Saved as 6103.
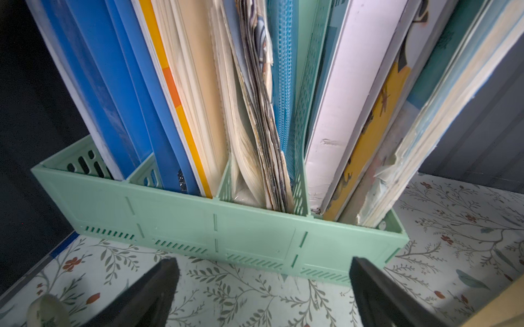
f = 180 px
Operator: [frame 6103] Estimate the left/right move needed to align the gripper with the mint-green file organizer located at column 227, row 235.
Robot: 3.3 centimetres left
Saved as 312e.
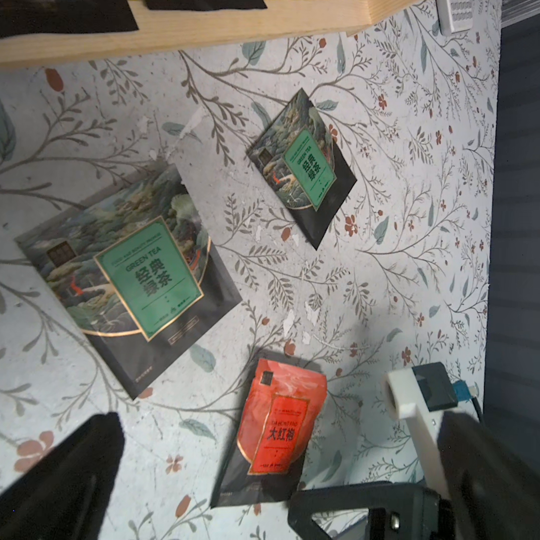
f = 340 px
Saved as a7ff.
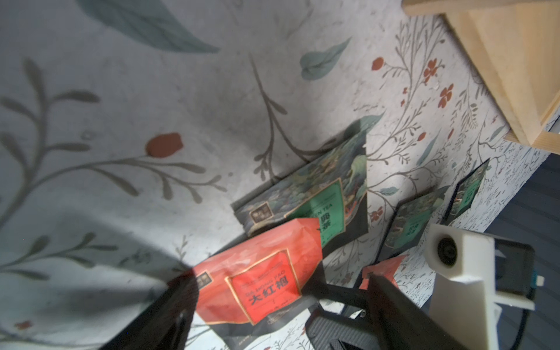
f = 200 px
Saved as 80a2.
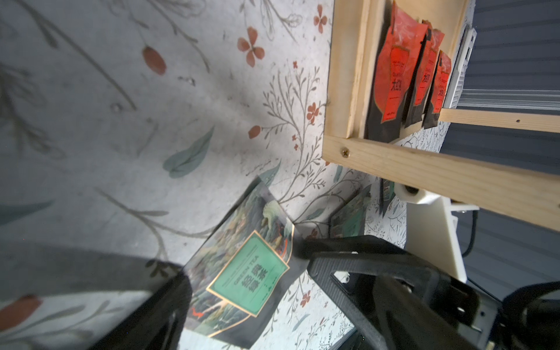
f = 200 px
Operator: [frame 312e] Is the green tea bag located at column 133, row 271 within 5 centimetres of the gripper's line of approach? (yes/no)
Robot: no
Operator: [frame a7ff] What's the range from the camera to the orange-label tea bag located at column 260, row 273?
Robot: 11.3 centimetres
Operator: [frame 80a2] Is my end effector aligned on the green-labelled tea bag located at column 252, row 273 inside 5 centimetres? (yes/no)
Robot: yes
